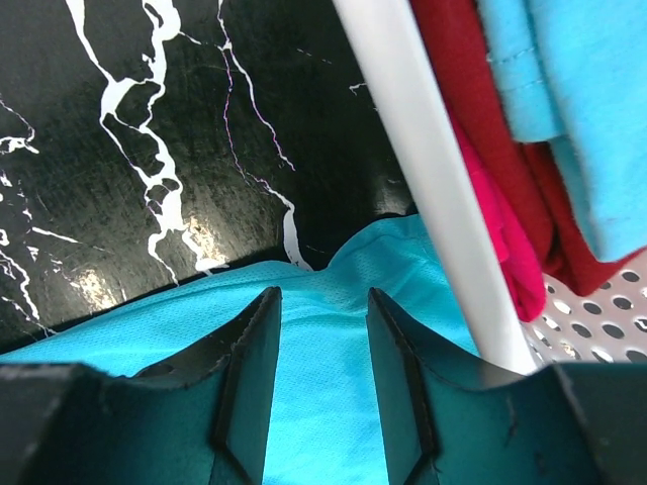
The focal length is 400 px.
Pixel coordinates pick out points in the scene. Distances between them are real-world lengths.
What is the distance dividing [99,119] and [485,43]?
133mm

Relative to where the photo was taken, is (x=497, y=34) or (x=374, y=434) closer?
(x=497, y=34)

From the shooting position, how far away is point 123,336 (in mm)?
166

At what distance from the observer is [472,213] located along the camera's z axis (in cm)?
7.4

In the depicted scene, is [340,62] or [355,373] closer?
[340,62]

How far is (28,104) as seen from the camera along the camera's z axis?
140 mm

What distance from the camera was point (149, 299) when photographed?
166 millimetres

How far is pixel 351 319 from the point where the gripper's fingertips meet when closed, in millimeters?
33

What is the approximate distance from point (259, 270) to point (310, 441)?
10.1cm

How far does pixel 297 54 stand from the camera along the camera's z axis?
0.137m

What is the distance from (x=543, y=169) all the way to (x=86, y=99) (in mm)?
148

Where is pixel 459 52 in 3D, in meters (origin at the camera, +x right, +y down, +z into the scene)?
(0.023, -0.035, 0.070)

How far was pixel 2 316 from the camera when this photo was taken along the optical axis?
17.0 centimetres

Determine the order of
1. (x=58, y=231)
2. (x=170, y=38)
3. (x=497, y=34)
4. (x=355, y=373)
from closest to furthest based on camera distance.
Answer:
1. (x=497, y=34)
2. (x=170, y=38)
3. (x=58, y=231)
4. (x=355, y=373)

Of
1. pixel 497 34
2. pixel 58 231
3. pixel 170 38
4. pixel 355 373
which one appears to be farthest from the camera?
pixel 355 373

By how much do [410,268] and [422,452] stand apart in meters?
0.105

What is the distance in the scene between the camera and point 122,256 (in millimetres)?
162

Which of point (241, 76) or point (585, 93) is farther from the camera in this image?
point (241, 76)

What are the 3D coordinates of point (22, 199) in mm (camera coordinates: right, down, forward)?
(-118, -18, 152)

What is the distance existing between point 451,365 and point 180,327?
126 mm

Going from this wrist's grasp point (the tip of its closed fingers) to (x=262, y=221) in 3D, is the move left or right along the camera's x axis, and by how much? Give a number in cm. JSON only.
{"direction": "left", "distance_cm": 2.4}

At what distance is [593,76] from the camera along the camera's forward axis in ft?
0.219

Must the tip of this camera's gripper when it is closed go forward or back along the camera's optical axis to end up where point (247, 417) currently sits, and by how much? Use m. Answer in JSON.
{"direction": "back", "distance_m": 0.060}

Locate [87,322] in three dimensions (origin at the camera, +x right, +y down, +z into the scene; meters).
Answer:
(-0.103, 0.033, 0.168)

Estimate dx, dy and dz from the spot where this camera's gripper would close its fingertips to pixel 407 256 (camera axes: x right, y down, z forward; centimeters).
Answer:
(3.5, -1.5, 1.6)

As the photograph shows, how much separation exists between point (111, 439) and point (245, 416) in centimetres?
4.9

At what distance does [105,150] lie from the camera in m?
0.146
